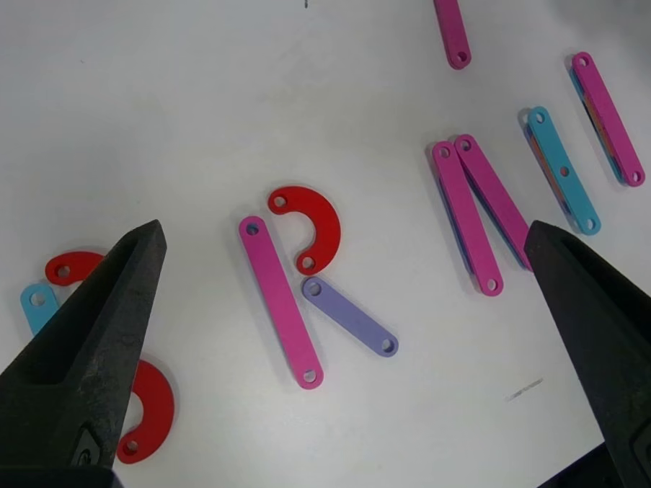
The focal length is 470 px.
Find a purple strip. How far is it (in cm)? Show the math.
Position in the image: (350, 318)
Edge pixels: (304, 280), (396, 352)
Apparent span = √((396 − 304)² + (352 − 280)²) = 117 px
Real span ≈ 9.0 cm
Distance = focal length × real span ÷ apparent span = 470 × 9.0 ÷ 117 = 36.2 cm
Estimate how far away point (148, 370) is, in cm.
32.0
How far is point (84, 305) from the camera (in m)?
0.092
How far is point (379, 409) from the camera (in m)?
0.354
